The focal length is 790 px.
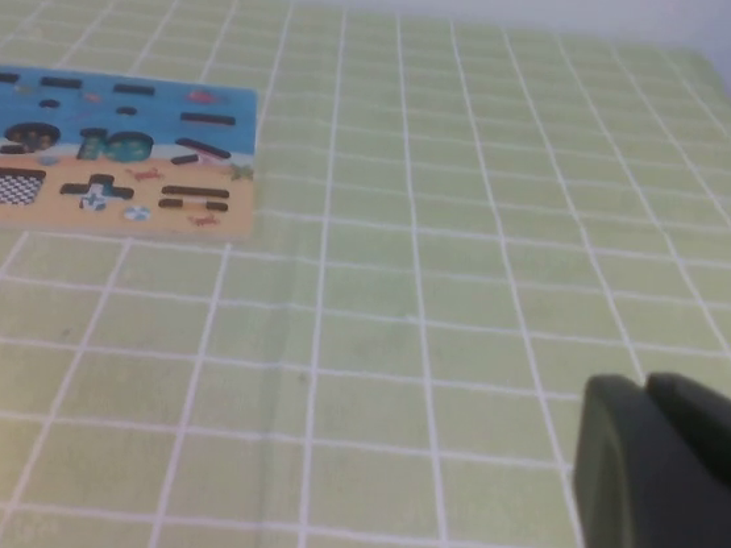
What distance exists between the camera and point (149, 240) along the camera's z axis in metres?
0.363

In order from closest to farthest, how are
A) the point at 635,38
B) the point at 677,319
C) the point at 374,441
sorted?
the point at 374,441 → the point at 677,319 → the point at 635,38

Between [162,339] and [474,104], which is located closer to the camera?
[162,339]

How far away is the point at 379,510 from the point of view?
0.253m

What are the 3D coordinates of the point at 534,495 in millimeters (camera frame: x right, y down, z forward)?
(55, 72, 263)

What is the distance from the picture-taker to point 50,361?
0.295 m

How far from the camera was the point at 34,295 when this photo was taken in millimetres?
324

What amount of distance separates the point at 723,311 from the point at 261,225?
8.26 inches

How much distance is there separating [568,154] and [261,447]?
27.9 cm

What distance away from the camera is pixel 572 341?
1.075ft

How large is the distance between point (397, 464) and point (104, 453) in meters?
0.098

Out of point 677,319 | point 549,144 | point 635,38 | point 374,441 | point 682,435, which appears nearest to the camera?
point 682,435

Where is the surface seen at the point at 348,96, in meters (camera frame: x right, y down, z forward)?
(-0.011, -0.113, 0.510)

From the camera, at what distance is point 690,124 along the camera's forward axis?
51.3cm

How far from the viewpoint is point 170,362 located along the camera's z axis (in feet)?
0.982

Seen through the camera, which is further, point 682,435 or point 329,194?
point 329,194

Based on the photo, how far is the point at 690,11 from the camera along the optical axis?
0.637 m

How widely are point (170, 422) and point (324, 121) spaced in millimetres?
252

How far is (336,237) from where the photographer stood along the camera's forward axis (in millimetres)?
377

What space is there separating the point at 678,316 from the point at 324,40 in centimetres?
34.8

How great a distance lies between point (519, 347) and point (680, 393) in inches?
8.58

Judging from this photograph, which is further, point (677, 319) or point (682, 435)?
point (677, 319)

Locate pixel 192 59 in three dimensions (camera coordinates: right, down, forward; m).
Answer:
(-0.117, -0.146, 0.540)
